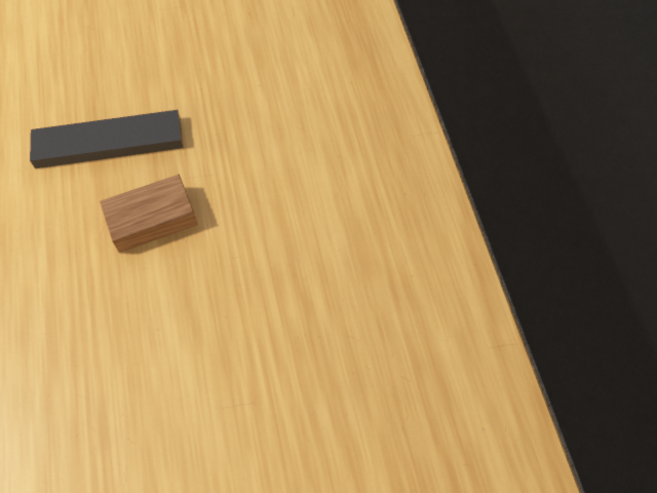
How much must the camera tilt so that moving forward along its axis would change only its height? approximately 27 degrees
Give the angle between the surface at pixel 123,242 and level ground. approximately 89 degrees
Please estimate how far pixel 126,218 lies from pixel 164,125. approximately 9.5 centimetres
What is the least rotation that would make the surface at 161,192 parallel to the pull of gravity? approximately 90 degrees
